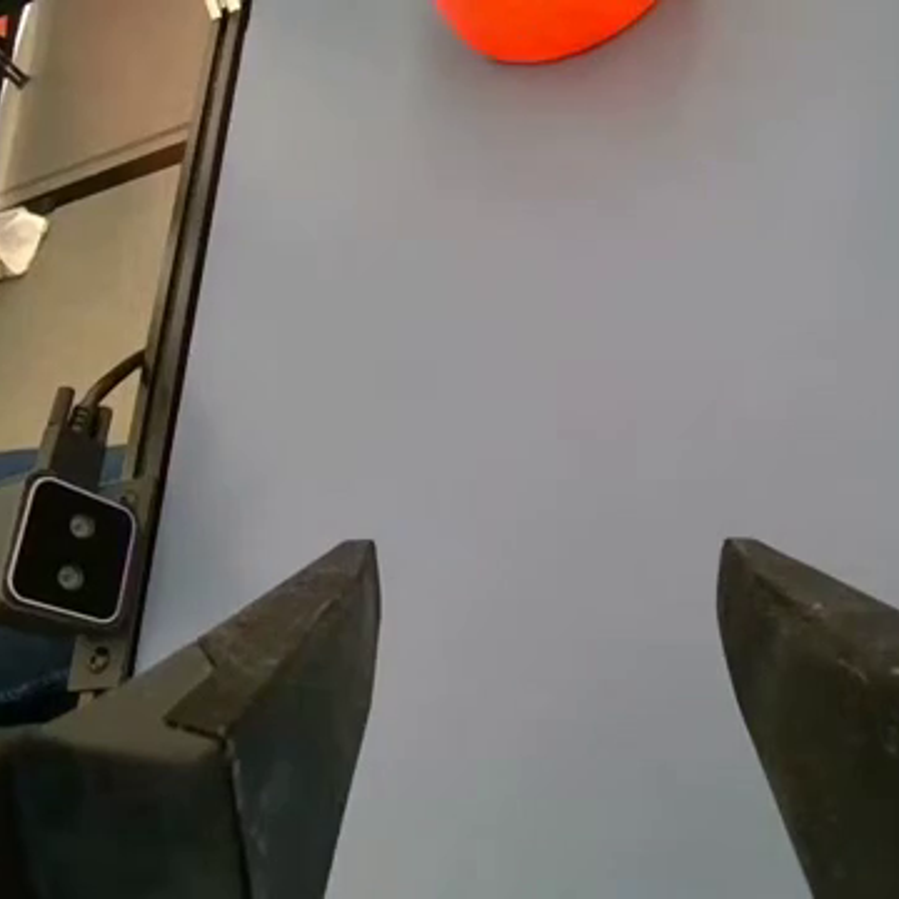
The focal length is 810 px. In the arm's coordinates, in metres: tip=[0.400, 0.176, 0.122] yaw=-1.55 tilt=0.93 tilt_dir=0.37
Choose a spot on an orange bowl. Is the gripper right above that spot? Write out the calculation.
Orange bowl: at (545, 38)
Where the gripper would land: (706, 721)
Gap right in the image ≈ -0.021 m
Gap up in the image ≈ 0.247 m
Image right, in the arm's axes = (cos(yaw), sin(yaw)) = (cos(-1.55), sin(-1.55)) = (0.021, -1.000)
Image up, in the arm's axes = (-sin(yaw), cos(yaw)) = (1.000, 0.021)
Move = gap right · image right + gap up · image up = -0.021 · (0.021, -1.000) + 0.247 · (1.000, 0.021) = (0.247, 0.026) m
Target = tip + move = (0.400, 0.176) + (0.247, 0.026) = (0.647, 0.202) m
Length of the move = √(0.247² + 0.026²) = 0.248 m
Lined up (within 0.02 m)? 0.248 ≥ 0.02, so no
